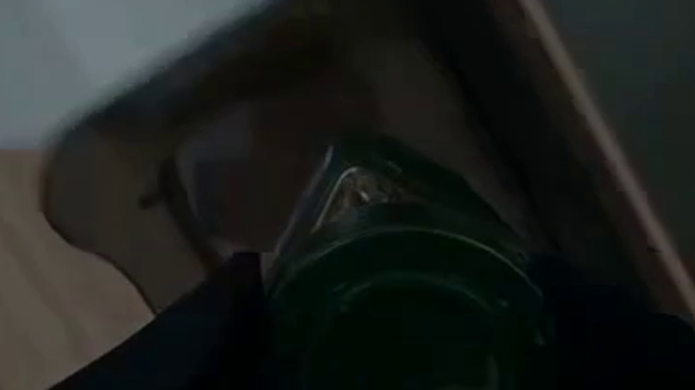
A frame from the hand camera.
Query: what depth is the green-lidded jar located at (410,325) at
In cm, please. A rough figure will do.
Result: About 9 centimeters
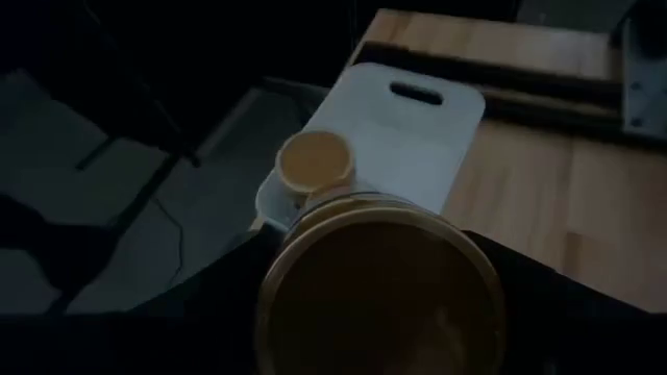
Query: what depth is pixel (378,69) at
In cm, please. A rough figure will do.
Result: About 34 centimeters
